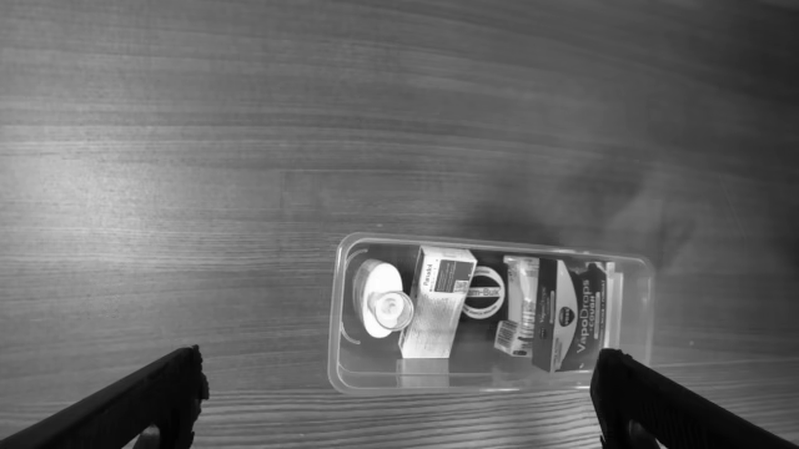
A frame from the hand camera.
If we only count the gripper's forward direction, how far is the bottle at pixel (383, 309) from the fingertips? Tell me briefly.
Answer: Close to 20.8 centimeters.
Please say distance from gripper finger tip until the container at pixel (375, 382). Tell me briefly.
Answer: 36.1 centimeters, roughly.
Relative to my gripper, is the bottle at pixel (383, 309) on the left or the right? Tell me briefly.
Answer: Left, that's it.
